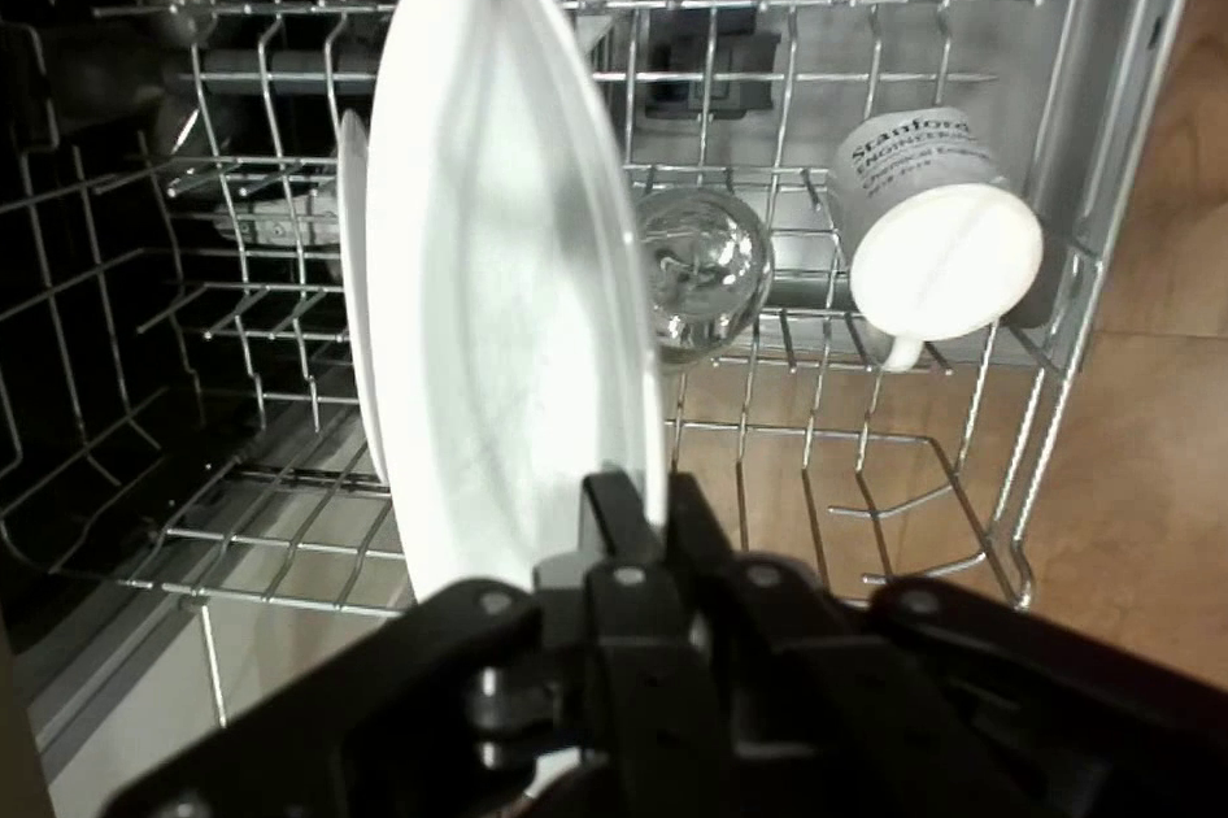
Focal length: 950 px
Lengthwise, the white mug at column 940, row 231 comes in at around 119mm.
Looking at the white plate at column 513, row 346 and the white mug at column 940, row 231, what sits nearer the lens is the white plate.
